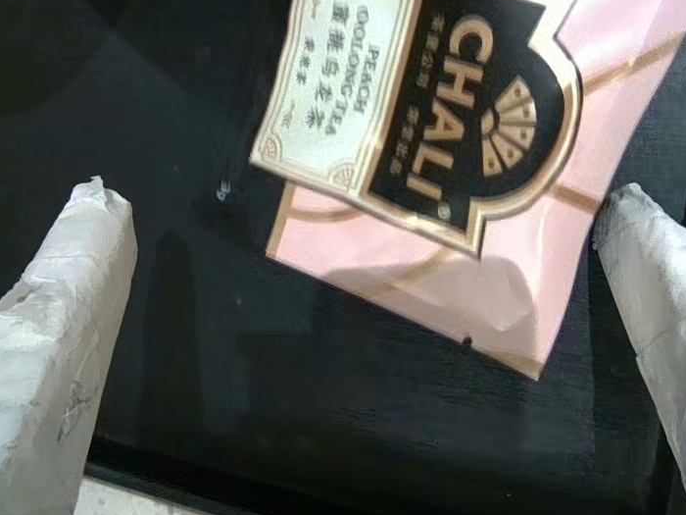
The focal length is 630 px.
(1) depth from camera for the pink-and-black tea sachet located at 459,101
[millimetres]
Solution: 125 mm, roughly.
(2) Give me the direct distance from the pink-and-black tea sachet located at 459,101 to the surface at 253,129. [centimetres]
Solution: Estimated: 4.9 cm.
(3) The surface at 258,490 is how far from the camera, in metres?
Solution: Approximately 0.160 m.
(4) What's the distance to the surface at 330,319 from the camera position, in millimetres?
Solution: Maybe 150 mm.
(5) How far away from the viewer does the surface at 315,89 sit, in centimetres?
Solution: The depth is 13.9 cm.
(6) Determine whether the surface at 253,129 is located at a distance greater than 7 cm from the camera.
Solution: yes
